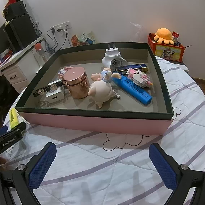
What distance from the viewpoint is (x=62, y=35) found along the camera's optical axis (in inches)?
39.88

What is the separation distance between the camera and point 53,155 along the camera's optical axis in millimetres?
95

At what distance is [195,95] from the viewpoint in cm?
19.4

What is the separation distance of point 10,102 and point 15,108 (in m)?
1.77

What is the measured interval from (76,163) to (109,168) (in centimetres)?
5.2

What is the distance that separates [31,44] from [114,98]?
116.2 centimetres

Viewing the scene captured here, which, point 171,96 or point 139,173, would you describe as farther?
point 171,96

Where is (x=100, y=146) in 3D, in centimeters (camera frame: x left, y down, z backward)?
(0.3, 6.9, -16.6)

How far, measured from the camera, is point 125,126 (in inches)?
6.06

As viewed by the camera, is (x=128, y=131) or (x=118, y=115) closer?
(x=118, y=115)

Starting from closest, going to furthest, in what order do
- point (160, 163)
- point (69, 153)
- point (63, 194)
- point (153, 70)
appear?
point (160, 163)
point (63, 194)
point (69, 153)
point (153, 70)

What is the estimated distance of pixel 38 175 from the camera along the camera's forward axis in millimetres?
62

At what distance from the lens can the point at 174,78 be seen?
0.776 feet

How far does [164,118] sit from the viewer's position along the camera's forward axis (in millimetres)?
128

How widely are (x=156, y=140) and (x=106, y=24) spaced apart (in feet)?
3.67

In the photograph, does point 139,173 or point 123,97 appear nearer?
point 139,173

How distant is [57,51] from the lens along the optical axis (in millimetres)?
314

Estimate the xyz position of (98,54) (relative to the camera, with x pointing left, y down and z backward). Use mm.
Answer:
(11, -144, -310)

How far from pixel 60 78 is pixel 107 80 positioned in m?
0.13

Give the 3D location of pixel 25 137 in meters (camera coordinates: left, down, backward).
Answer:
(0.171, 0.072, -0.194)

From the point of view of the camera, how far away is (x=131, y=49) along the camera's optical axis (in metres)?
0.28

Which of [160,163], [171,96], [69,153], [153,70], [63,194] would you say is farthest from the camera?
[153,70]

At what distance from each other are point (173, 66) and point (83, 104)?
0.920ft
